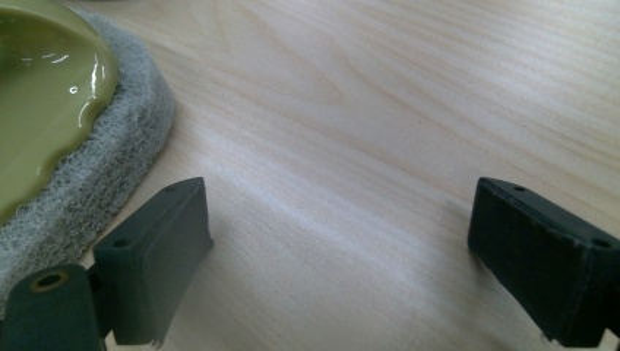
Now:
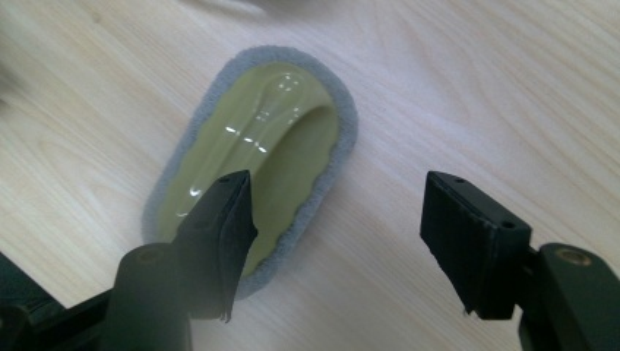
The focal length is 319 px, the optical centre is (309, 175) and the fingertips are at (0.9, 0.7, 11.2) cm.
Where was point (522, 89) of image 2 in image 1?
[403, 62]
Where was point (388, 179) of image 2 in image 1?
[225, 186]
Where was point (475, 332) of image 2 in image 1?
out of view
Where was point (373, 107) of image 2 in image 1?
[206, 95]
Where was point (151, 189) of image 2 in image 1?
out of view
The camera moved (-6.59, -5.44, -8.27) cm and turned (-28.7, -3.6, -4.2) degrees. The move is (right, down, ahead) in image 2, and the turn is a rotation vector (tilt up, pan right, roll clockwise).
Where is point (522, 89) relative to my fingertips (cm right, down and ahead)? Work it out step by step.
In image 1: (403, 62)
Lens distortion: small
With the camera's turn undone = (403, 62) rotated by (28.7, 3.6, 4.2) degrees = (489, -176)
Parallax in y = -176 - 89 = -265 px
Pixels from centre = -176 - 175 = -351 px
Depth = (focal length · move down - pixels from centre · move ahead) / parallax = (319 · (-5.44) - (-351) · (-8.27)) / (-265) = (-1735.36 - 2902.77) / (-265) = -4638.13 / (-265) = 17.5 cm
Right of the camera = (x - centre x) · depth / focal length = (522 - 309) · 17.5 / 319 = 11.7 cm
Down from the camera = (y - centre y) · depth / focal length = (89 - 175) · 17.5 / 319 = -4.7 cm
From the fingertips = (right, down, depth) - fingertips = (11.7, -4.7, 17.5) - (0.9, 0.7, 11.2) = (10.8, -5.4, 6.3) cm
If I closed now, would that point be between the fingertips? no
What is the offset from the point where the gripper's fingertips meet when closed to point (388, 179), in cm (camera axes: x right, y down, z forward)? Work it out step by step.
In image 1: (225, 186)
Lens distortion: small
With the camera's turn undone = (225, 186) rotated by (28.7, 3.6, 4.2) degrees = (243, 9)
Parallax in y = 9 - 179 = -170 px
Pixels from centre = 9 - 175 = -166 px
Depth = (focal length · move down - pixels from centre · move ahead) / parallax = (319 · (-5.44) - (-166) · (-8.27)) / (-170) = (-1735.36 - 1372.82) / (-170) = -3108.18 / (-170) = 18.3 cm
Right of the camera = (x - centre x) · depth / focal length = (388 - 309) · 18.3 / 319 = 4.5 cm
Down from the camera = (y - centre y) · depth / focal length = (179 - 175) · 18.3 / 319 = 0.2 cm
From the fingertips = (right, down, depth) - fingertips = (4.5, 0.2, 18.3) - (0.9, 0.7, 11.2) = (3.6, -0.5, 7.1) cm
If I closed now, would that point be between the fingertips? no
